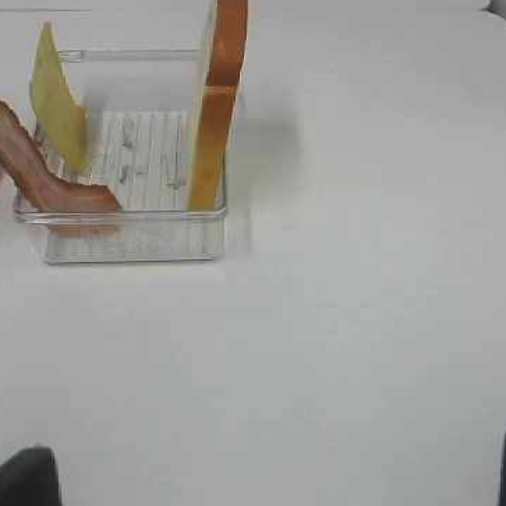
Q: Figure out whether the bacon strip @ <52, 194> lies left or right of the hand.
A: Left.
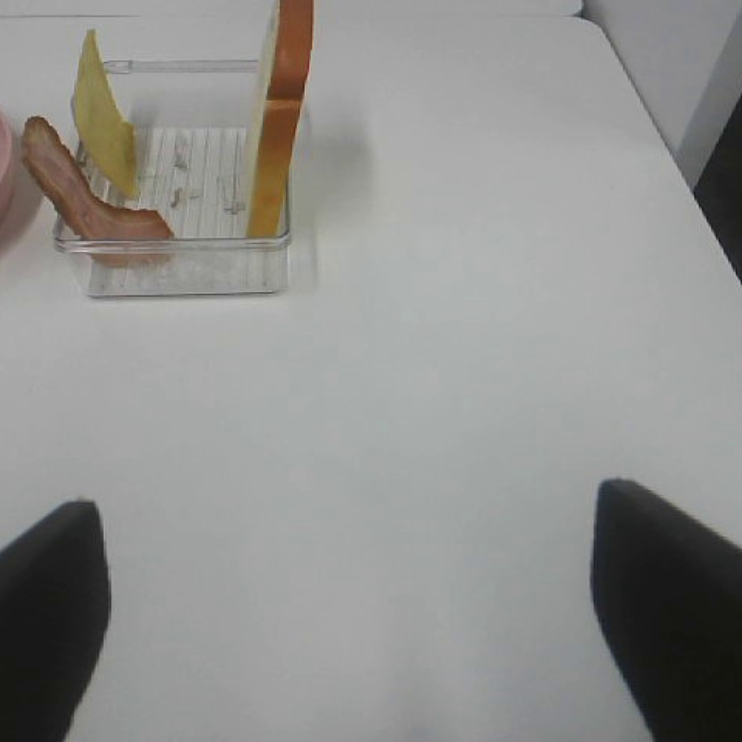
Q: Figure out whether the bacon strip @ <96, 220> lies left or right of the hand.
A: Left.
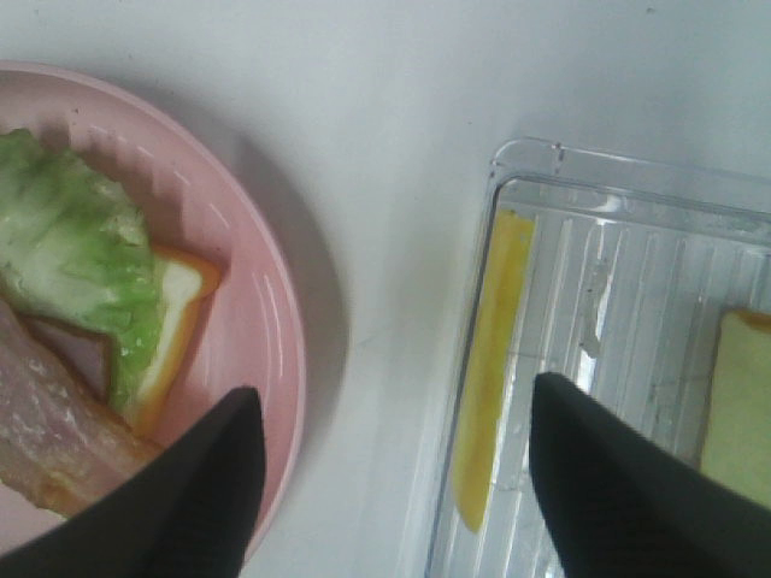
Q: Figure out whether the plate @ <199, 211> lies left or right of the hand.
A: Left.
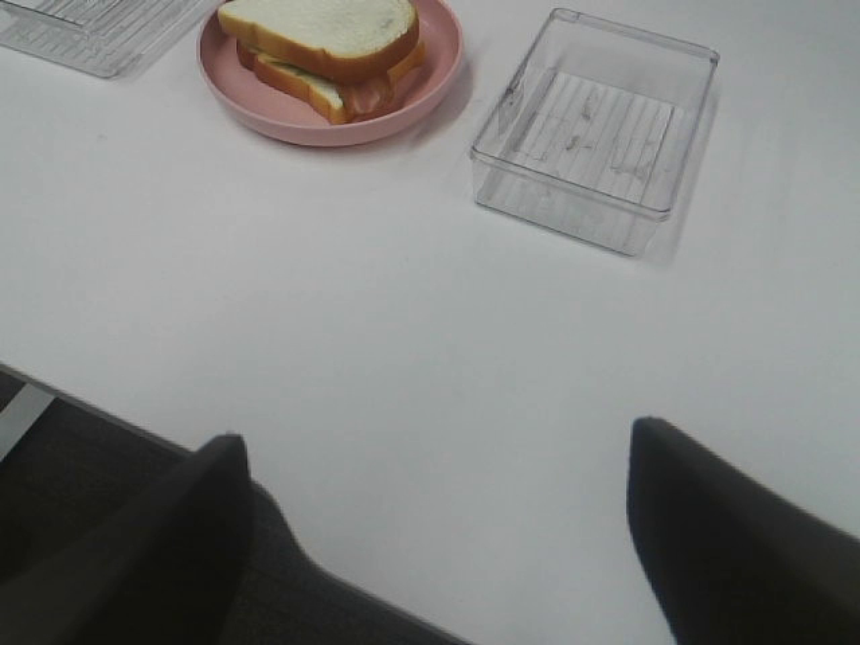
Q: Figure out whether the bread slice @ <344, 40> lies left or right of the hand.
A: Left.
